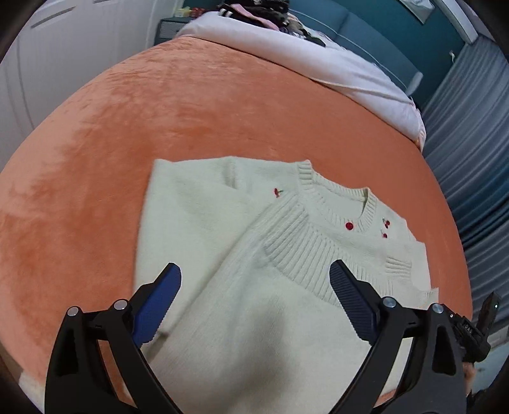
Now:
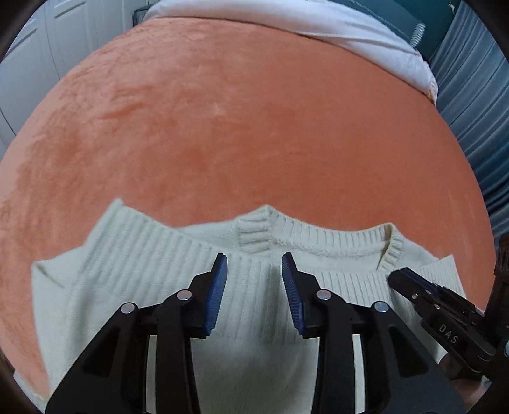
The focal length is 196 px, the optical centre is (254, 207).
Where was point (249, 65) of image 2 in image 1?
[285, 113]
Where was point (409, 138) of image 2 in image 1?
[397, 184]
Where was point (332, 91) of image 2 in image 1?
[343, 144]
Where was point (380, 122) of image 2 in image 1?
[376, 171]
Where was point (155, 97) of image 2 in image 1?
[221, 127]
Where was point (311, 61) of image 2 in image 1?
[326, 112]
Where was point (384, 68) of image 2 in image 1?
[381, 117]
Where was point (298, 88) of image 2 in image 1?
[321, 140]
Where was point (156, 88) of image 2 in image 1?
[219, 118]
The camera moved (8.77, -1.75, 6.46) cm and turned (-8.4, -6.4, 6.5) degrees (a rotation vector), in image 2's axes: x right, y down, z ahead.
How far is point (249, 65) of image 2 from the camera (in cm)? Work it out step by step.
Same point in image 1: (285, 113)
Lens distortion: too large to triangulate
Depth by eye ~ 27.0 cm
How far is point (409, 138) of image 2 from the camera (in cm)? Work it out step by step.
Same point in image 1: (397, 184)
Lens distortion: too large to triangulate
Depth by eye ~ 29.8 cm
